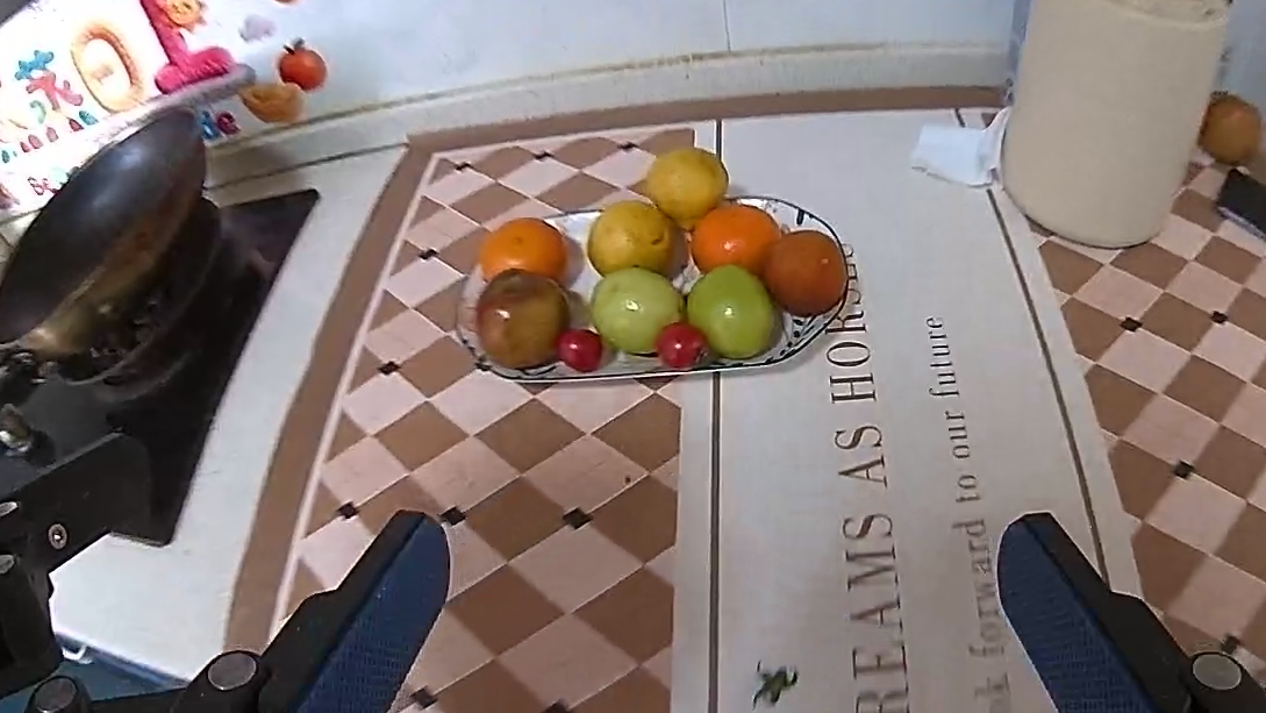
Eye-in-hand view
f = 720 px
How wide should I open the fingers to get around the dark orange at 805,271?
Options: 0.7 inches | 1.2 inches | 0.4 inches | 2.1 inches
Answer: 2.1 inches
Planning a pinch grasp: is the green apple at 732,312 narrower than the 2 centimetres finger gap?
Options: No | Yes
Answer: No
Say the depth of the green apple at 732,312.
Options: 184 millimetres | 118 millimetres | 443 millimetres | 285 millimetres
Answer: 443 millimetres
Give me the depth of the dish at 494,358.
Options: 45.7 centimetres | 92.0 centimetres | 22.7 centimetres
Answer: 45.7 centimetres
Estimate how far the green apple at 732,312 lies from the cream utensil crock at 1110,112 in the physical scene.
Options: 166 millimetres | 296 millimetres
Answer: 296 millimetres
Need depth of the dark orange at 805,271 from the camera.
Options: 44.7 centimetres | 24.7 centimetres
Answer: 44.7 centimetres
